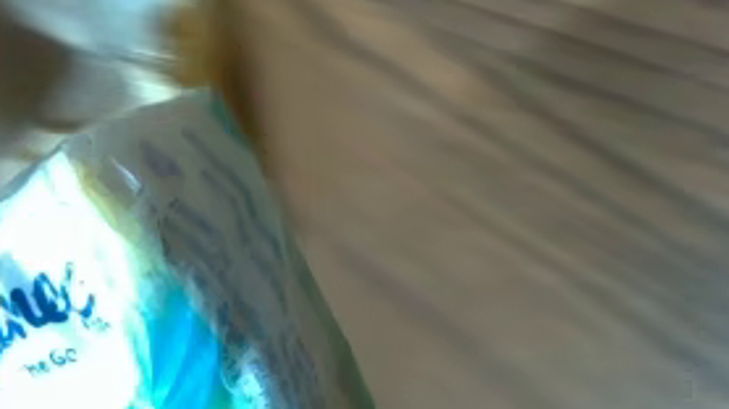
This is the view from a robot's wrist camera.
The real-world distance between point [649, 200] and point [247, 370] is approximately 10.7 centimetres.
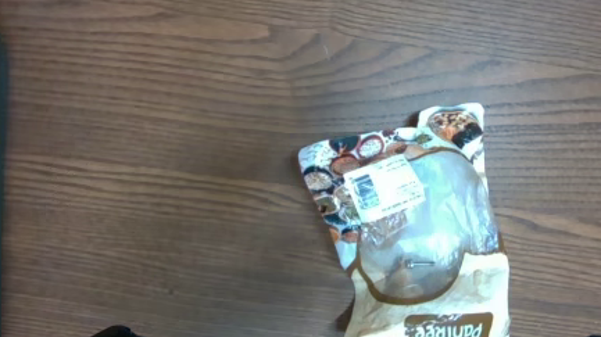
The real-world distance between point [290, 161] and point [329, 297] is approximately 11.5 centimetres.
